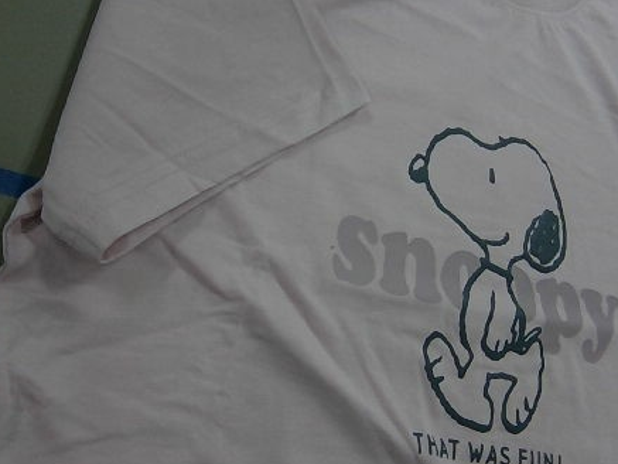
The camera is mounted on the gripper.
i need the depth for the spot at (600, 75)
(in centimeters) Its depth is about 46 centimeters.
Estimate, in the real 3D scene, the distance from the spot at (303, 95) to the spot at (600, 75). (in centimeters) roughly 25 centimeters
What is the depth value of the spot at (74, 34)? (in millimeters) That's 271 millimeters.
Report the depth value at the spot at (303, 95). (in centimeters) Looks like 32 centimeters.
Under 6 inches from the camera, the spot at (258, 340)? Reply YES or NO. NO
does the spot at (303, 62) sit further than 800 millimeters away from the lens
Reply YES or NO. NO
